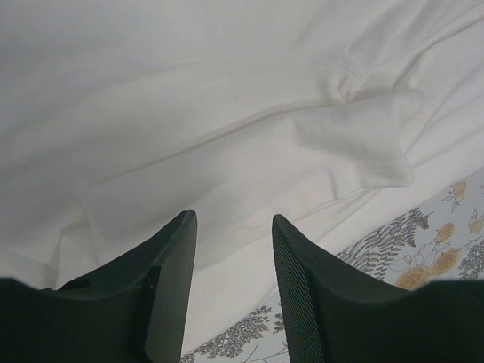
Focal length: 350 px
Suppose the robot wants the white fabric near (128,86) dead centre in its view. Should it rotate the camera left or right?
left
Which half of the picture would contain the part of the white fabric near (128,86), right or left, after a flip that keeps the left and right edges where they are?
left
